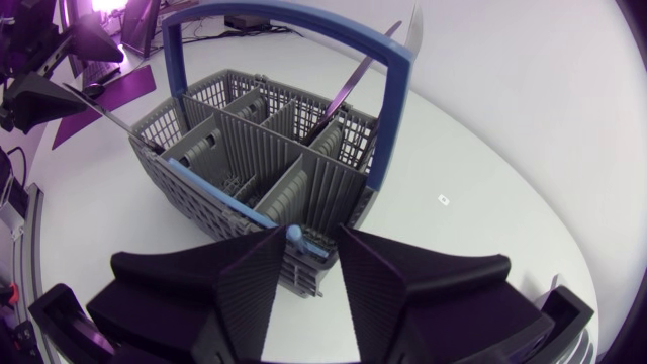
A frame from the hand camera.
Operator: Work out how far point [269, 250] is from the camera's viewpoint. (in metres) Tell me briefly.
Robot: Along the camera's viewing axis, point [269, 250] is 0.079 m out.
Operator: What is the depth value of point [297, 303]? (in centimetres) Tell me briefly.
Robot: Point [297, 303] has a depth from the camera of 19.8 cm.
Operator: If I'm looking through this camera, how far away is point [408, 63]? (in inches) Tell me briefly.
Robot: The z-distance from the camera to point [408, 63] is 3.5 in.
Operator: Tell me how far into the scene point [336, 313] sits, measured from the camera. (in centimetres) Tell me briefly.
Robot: The estimated depth of point [336, 313] from the camera is 19.4 cm.
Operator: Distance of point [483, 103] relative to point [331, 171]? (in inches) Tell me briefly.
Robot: In the real scene, point [331, 171] and point [483, 103] are separated by 18.4 in, point to point.
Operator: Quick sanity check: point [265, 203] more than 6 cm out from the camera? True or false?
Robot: true
